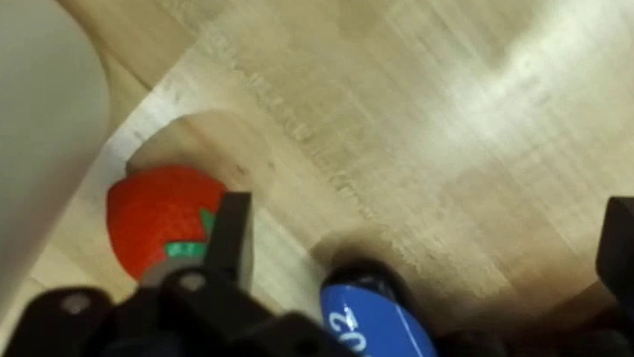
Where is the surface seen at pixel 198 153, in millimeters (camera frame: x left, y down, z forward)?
(43, -9, 232)

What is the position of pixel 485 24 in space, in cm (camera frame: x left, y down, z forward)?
(-5.4, -4.9, 20.2)

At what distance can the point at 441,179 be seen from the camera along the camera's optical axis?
231mm

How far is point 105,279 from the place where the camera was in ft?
0.859

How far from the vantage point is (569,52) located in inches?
8.08

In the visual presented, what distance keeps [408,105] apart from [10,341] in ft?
0.498

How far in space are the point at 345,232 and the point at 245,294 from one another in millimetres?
135

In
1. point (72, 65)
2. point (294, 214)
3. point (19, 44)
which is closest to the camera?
point (19, 44)

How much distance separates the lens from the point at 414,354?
0.756 feet

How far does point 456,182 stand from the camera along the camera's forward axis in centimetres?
23.1

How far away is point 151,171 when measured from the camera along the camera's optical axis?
0.223 metres

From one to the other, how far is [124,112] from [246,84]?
4.6 centimetres

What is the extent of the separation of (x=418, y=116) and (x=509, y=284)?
81mm

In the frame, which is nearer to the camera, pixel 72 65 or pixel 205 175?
pixel 72 65

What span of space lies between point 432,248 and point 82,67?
14.1 centimetres

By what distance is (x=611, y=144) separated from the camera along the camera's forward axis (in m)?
0.220

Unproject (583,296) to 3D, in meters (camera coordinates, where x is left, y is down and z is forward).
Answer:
(-0.104, 0.046, 0.252)

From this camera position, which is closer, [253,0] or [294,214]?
[253,0]

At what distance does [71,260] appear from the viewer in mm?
257

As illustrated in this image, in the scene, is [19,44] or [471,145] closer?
[19,44]

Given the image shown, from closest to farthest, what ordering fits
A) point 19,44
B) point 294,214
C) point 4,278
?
point 4,278, point 19,44, point 294,214

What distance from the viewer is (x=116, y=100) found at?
0.223m

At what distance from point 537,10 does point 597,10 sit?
1.8 centimetres
